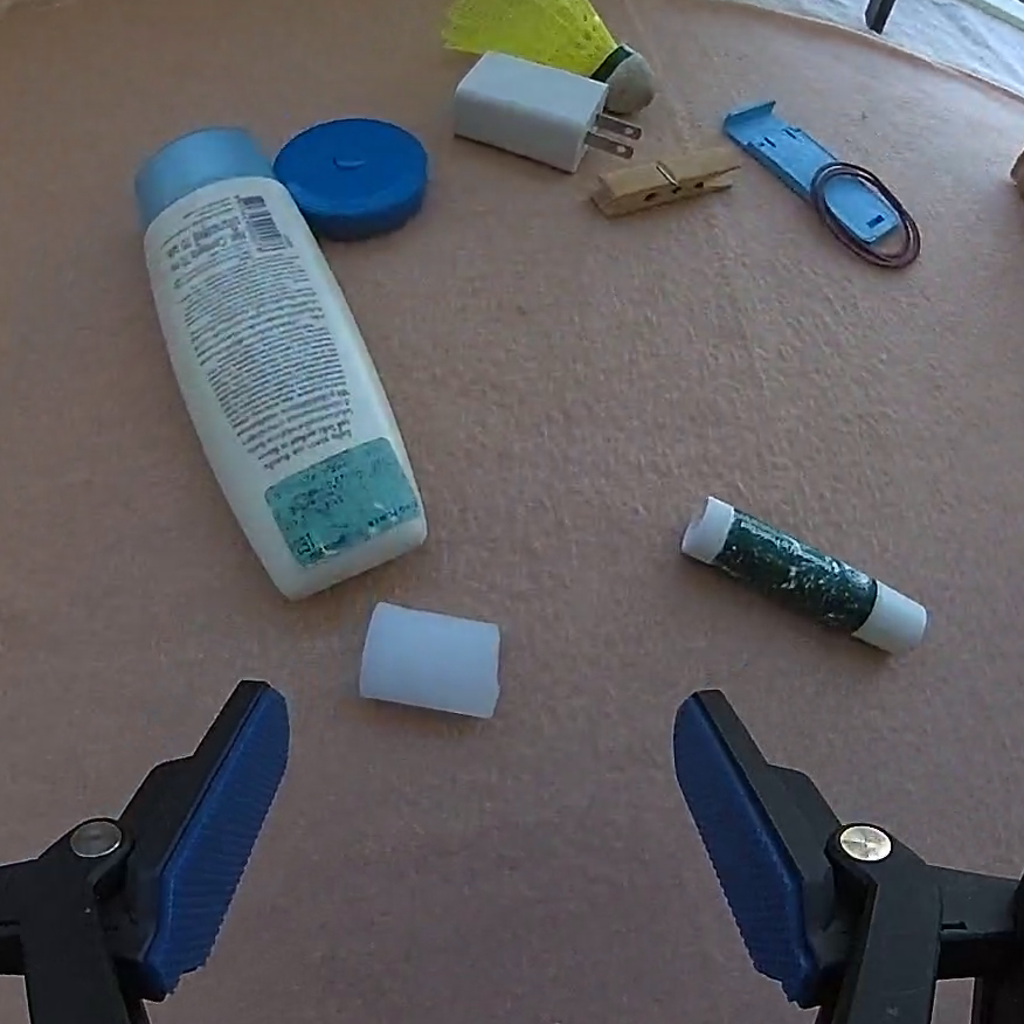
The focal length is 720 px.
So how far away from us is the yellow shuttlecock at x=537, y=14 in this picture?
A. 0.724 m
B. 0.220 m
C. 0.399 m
B
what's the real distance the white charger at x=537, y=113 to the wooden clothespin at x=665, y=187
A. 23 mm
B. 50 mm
B
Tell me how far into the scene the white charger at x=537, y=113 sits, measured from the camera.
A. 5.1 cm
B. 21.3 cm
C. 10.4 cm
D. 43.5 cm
B
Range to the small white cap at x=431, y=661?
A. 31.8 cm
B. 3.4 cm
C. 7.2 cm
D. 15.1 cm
D
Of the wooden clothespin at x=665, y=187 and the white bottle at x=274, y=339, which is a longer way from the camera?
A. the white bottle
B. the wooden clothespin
B
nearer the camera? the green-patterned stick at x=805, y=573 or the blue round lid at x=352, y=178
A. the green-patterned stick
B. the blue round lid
A
